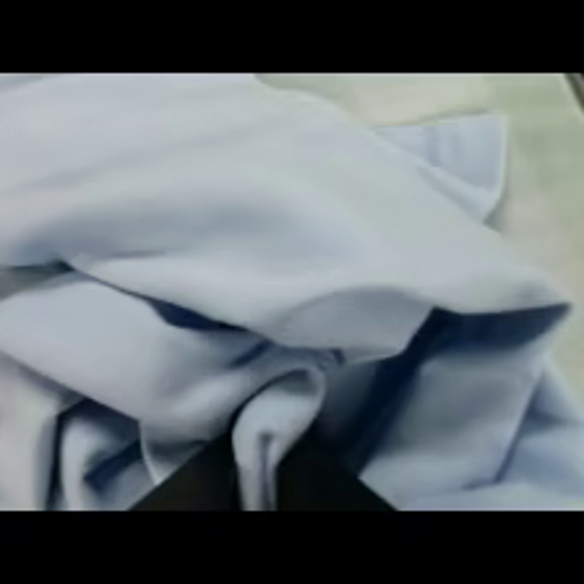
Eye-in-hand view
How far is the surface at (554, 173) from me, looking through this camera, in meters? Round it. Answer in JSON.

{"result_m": 0.20}

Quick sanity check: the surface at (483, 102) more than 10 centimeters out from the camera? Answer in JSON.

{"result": true}

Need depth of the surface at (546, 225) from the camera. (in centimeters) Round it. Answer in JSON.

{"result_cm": 20}

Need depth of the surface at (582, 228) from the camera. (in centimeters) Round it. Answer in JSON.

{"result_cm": 19}

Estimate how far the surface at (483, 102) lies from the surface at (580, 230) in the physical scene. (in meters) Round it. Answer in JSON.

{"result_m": 0.05}

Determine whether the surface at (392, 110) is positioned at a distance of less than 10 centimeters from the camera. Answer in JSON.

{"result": false}

